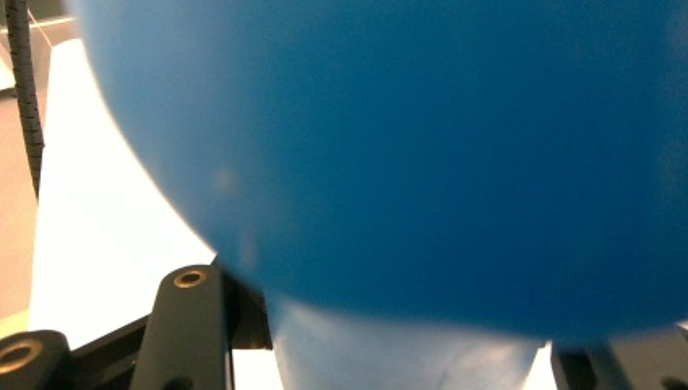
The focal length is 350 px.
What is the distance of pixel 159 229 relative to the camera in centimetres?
21.2

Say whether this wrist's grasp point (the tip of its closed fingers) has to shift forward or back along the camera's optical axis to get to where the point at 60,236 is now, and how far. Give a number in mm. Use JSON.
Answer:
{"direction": "forward", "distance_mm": 99}

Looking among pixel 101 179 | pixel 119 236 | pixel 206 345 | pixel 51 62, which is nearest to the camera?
pixel 206 345

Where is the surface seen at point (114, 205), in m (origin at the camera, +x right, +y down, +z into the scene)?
(-0.149, 0.007, 0.229)

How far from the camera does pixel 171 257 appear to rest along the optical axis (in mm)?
196

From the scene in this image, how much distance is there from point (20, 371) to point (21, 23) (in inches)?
11.31

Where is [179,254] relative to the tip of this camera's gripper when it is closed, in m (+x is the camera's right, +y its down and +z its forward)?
(-0.100, 0.027, 0.084)

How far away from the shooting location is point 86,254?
201mm

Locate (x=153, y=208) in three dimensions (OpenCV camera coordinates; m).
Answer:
(-0.121, 0.009, 0.225)

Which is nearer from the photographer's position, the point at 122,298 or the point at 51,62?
the point at 122,298

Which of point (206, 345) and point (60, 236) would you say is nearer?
point (206, 345)

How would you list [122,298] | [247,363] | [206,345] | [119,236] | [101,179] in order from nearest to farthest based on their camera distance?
[206,345]
[247,363]
[122,298]
[119,236]
[101,179]

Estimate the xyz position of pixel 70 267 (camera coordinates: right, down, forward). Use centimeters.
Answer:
(-15.1, 4.0, 19.4)

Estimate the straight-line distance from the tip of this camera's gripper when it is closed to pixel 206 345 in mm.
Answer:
66

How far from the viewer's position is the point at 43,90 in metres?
0.35

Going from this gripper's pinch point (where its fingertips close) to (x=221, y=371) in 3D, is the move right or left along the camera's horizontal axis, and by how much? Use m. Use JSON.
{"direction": "left", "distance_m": 0.027}

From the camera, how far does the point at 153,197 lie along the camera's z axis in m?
0.23

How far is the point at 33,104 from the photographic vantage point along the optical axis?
266 mm

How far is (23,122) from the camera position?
0.889 feet

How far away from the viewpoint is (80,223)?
21.8 cm

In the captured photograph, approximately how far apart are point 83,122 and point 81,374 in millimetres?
312

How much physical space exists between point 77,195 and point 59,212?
1.6 cm

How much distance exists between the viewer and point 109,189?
241mm

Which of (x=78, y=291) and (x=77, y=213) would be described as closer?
(x=78, y=291)

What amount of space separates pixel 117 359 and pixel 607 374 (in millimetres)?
86
